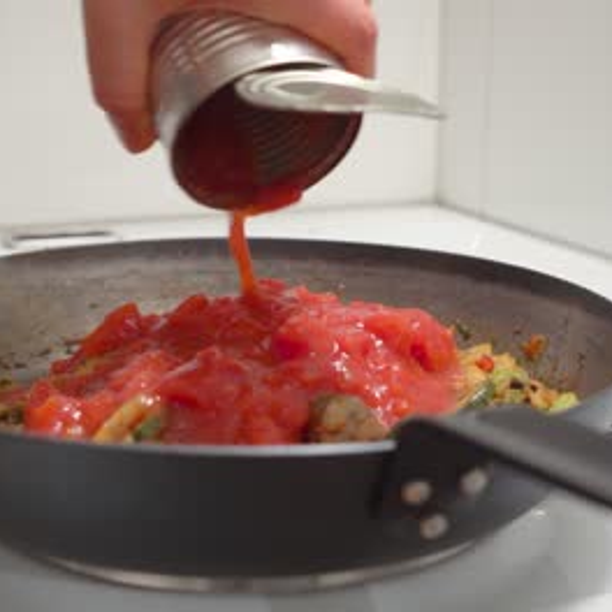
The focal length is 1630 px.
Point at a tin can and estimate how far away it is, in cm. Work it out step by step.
Pixel: (235, 126)
Opposite edges: (172, 19), (300, 193)
Size in pixels = sqrt((300 - 172)**2 + (193 - 19)**2) = 216 px
True size ~ 8.2 cm
Depth = focal length * true size / size in pixels = 1630 * 8.2 / 216 = 61.9 cm
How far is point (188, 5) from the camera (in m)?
0.576
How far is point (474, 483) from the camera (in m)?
0.469
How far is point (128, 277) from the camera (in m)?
0.749
